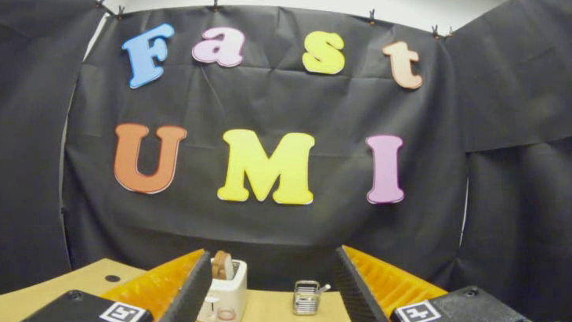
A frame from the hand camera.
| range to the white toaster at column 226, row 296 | 20.4 inches |
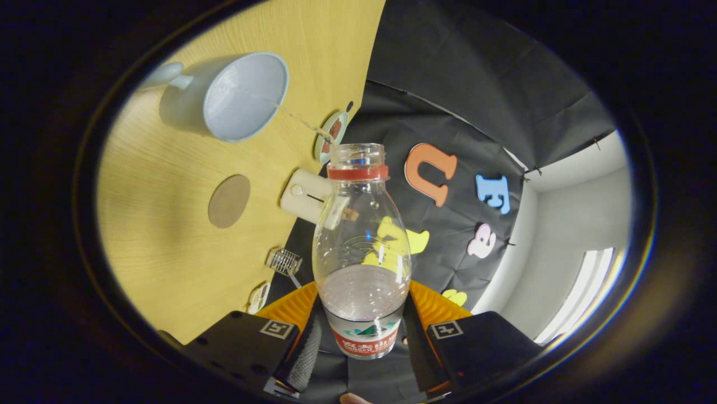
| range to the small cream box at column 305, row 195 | 16.9 inches |
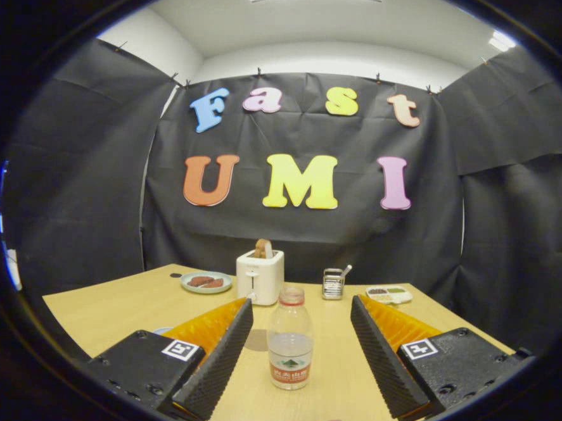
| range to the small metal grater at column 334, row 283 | 22.6 inches |
